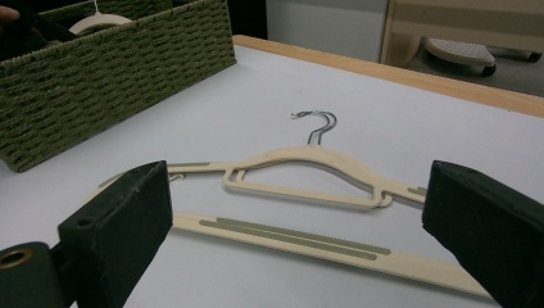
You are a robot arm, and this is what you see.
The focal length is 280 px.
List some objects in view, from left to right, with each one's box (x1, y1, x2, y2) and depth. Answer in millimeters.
- green woven basket: [0, 0, 236, 172], 337 mm
- beige clothes hanger: [168, 110, 426, 208], 263 mm

